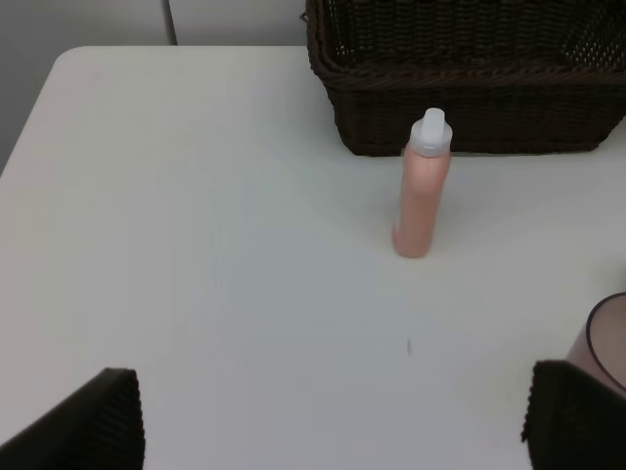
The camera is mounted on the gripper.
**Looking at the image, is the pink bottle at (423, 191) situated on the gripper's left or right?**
right

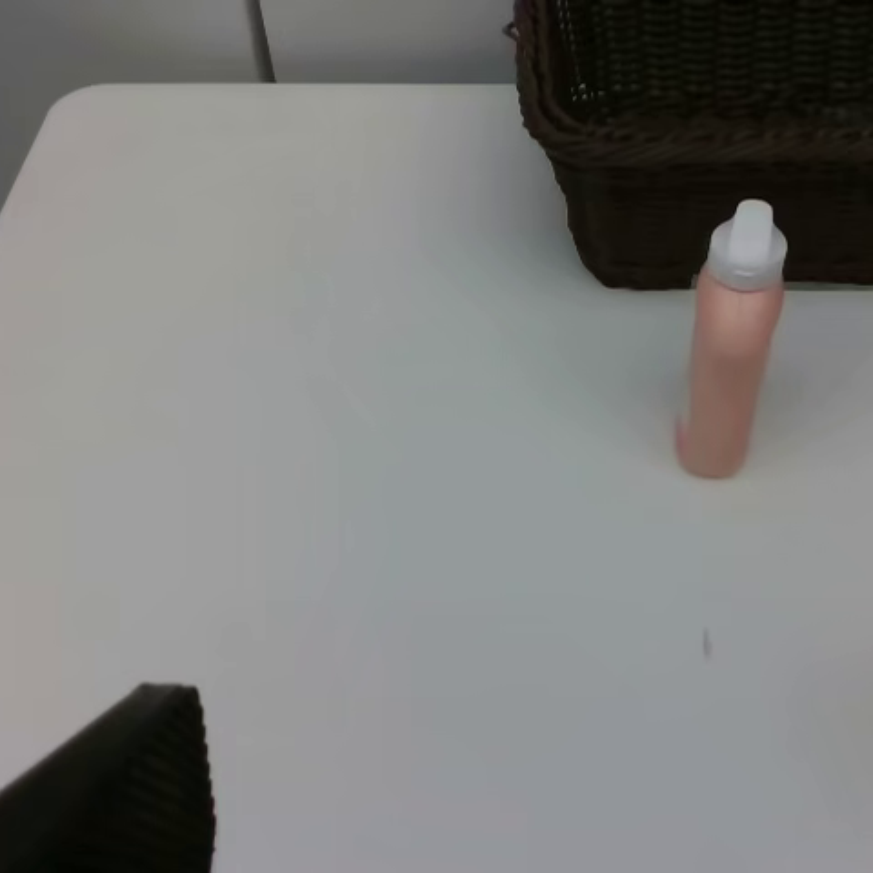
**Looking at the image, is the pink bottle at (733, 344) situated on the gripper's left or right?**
right

